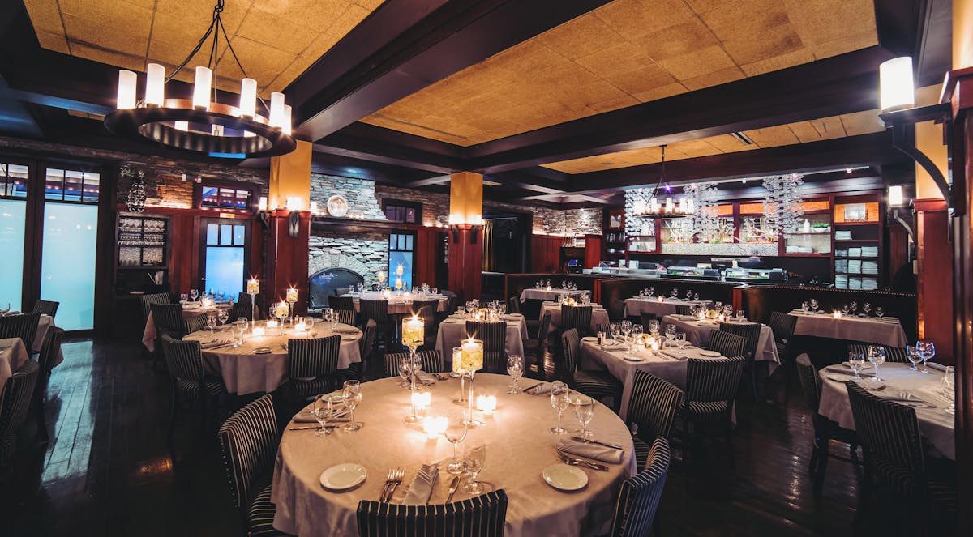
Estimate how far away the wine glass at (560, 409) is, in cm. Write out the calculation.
Edges: (558, 381), (562, 433)
Physical size ≈ 25.8 cm
Size in pixels = √((562 - 558)² + (433 - 381)²) = 52 px
Focal length ≈ 440 px
Distance = focal length · physical size / size in pixels = 440 · 25.8 / 52 = 218.3 cm
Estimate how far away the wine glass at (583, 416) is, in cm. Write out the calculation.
Edges: (583, 394), (580, 437)
Physical size ≈ 19.8 cm
Size in pixels = √((583 - 580)² + (437 - 394)²) = 43 px
Distance = focal length · physical size / size in pixels = 440 · 19.8 / 43 = 202.6 cm
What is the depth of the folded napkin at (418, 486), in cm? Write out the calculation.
Edges: (431, 464), (413, 505)
Physical size ≈ 15.9 cm
Size in pixels = √((431 - 413)² + (505 - 464)²) = 45 px
Distance = focal length · physical size / size in pixels = 440 · 15.9 / 45 = 155.5 cm
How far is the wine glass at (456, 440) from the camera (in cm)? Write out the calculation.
Edges: (461, 415), (456, 475)
Physical size ≈ 24.2 cm
Size in pixels = √((461 - 456)² + (475 - 415)²) = 60 px
Distance = focal length · physical size / size in pixels = 440 · 24.2 / 60 = 177.5 cm
